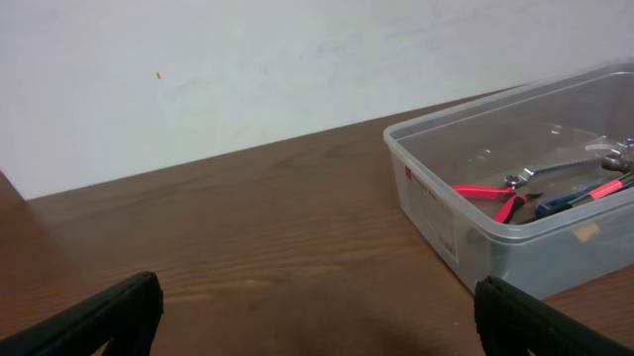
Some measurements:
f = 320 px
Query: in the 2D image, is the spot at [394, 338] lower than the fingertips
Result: Yes.
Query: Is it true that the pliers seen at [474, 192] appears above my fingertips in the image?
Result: Yes.
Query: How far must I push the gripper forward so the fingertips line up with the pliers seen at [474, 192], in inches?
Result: 9.6 inches forward.
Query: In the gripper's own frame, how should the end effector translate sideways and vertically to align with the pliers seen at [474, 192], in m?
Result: Shift 0.172 metres to the right and 0.097 metres down.
